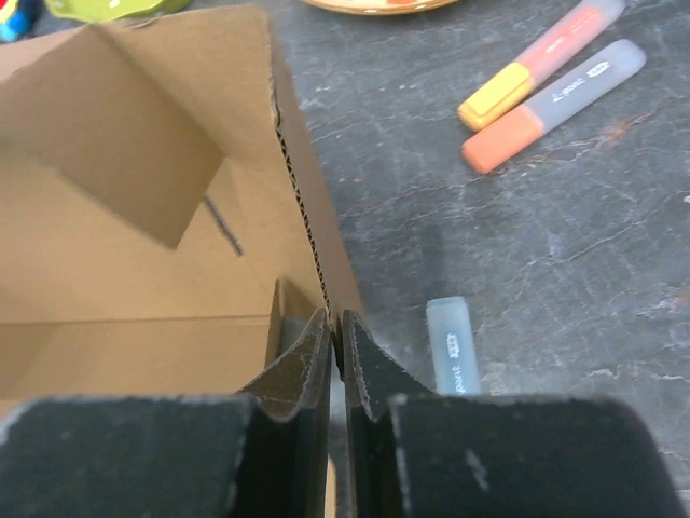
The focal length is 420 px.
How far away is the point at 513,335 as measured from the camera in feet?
0.779

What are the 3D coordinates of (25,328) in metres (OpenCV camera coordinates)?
(-0.233, 0.050, 0.306)

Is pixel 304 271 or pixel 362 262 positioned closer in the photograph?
pixel 304 271

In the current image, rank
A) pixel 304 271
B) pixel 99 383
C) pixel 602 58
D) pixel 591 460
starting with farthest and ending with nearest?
1. pixel 99 383
2. pixel 602 58
3. pixel 304 271
4. pixel 591 460

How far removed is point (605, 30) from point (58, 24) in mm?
452

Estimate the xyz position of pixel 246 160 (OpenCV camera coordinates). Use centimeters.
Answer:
(-3.8, -3.9, 16.5)

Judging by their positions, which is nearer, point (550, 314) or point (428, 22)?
point (550, 314)

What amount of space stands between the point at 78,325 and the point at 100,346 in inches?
1.10

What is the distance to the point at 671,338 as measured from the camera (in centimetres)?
21.9

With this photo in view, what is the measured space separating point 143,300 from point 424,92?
23.0 centimetres

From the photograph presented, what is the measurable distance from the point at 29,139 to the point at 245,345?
17.9 centimetres

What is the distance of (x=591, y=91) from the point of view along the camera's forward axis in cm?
24.5

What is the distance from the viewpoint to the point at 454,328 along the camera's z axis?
0.766 ft

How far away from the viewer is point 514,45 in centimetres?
27.6

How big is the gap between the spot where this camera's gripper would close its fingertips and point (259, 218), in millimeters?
71

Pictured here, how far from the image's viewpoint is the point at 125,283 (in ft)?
0.831

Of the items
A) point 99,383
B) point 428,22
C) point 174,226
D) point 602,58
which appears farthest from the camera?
point 428,22

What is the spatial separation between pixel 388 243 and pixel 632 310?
0.139 m

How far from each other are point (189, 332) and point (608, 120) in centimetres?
29.3

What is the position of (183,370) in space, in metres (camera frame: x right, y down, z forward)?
(-0.101, 0.070, 0.265)

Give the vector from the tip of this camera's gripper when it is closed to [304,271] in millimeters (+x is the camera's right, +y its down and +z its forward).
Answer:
(-19, -15, 78)

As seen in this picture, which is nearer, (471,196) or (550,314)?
(550,314)

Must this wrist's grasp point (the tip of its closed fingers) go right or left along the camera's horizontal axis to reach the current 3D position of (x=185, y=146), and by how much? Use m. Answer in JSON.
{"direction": "left", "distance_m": 0.054}

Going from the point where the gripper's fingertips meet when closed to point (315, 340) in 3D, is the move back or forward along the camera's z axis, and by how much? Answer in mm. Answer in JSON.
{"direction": "back", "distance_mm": 38}

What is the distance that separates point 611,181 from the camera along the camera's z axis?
243 millimetres

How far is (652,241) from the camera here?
23.1 cm

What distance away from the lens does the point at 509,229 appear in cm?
25.1
